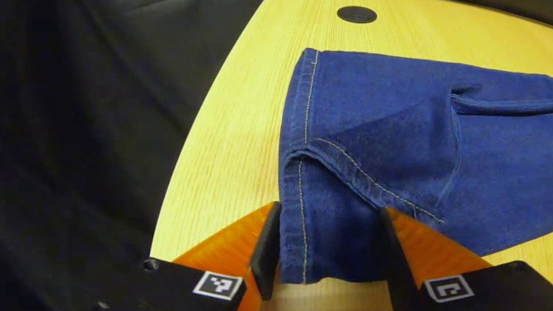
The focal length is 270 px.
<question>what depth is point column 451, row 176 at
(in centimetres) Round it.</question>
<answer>about 15 cm</answer>
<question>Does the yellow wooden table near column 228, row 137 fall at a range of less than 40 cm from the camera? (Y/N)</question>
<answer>Y</answer>
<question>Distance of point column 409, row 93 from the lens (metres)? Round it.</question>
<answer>about 0.19 m</answer>
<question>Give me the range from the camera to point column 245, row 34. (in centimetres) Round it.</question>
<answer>about 28 cm</answer>
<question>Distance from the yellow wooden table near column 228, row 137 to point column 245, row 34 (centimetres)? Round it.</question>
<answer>about 17 cm</answer>
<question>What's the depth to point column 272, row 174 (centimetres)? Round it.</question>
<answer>about 18 cm</answer>
